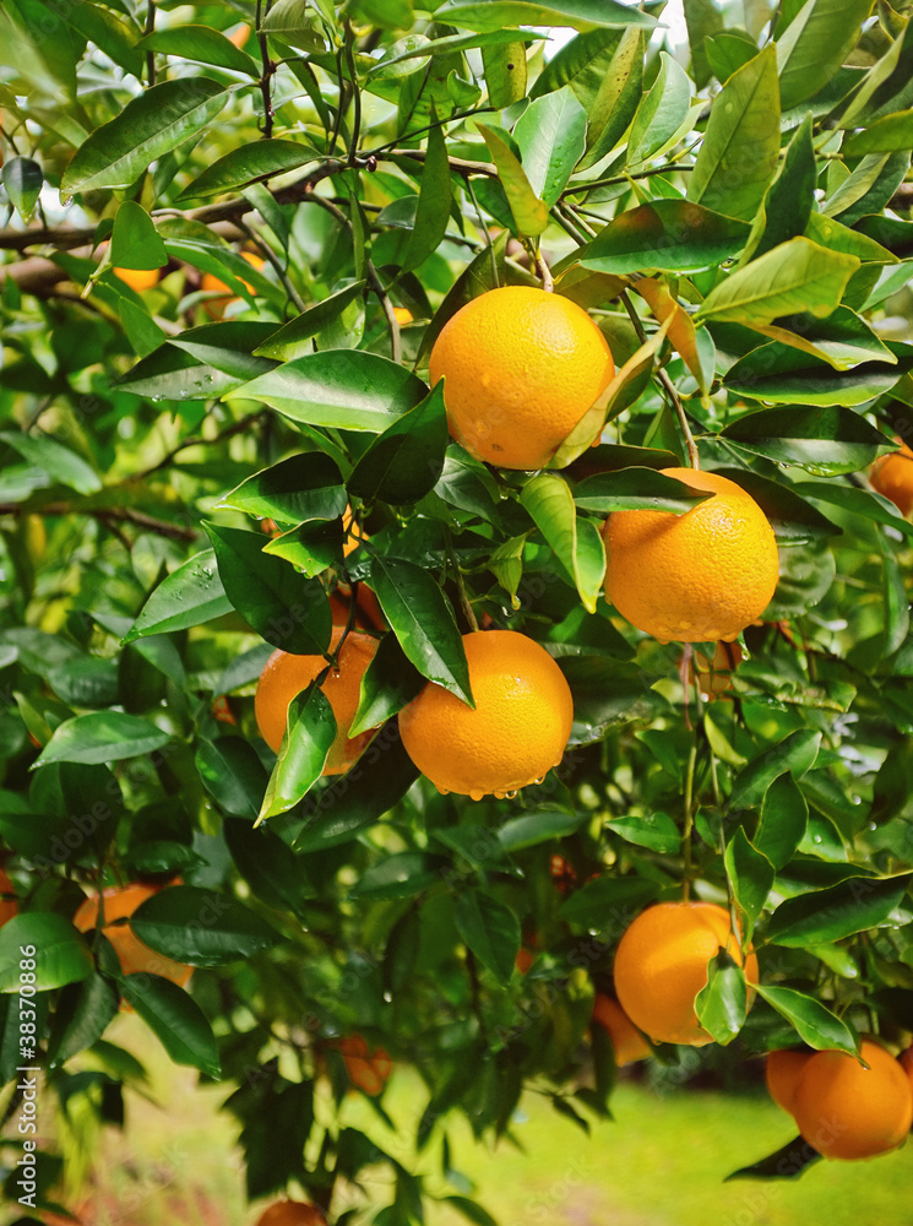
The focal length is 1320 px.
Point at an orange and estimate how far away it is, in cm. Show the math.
Pixel: (520, 374)
Edges: (476, 457), (559, 296)
Size in the image = √((559 − 476)² + (457 − 296)²) = 181 px
Actual size ≈ 7.4 cm
Distance = focal length × actual size / size in the image = 1320 × 7.4 / 181 = 54.0 cm
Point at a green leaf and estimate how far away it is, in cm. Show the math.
Pixel: (338, 389)
Edges: (240, 389), (427, 391)
Size in the image = √((427 − 240)² + (391 − 389)²) = 187 px
Actual size ≈ 7.6 cm
Distance = focal length × actual size / size in the image = 1320 × 7.6 / 187 = 53.6 cm
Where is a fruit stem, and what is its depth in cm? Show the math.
Pixel: (666, 386)
Edges: (623, 289), (700, 466)
Size in the image = √((700 − 623)² + (466 − 289)²) = 193 px
Actual size ≈ 8.6 cm
Distance = focal length × actual size / size in the image = 1320 × 8.6 / 193 = 58.8 cm
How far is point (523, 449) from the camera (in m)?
0.544
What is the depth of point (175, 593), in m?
0.651
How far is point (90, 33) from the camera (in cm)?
72.8
